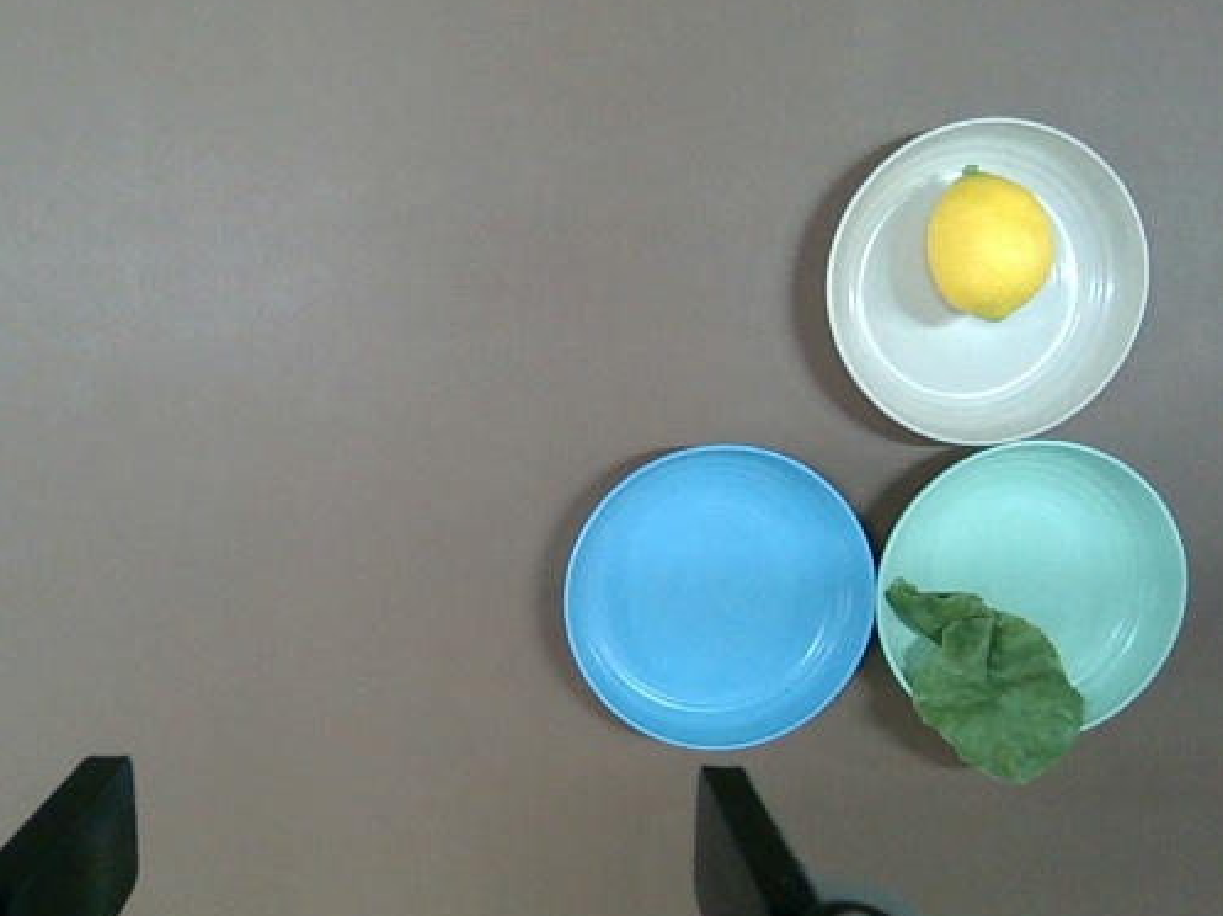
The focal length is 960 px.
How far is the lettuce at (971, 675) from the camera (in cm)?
61.8
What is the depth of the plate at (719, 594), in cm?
61.1
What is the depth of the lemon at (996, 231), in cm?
51.8
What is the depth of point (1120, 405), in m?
0.610
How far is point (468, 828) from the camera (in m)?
0.647
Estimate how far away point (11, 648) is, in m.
0.635
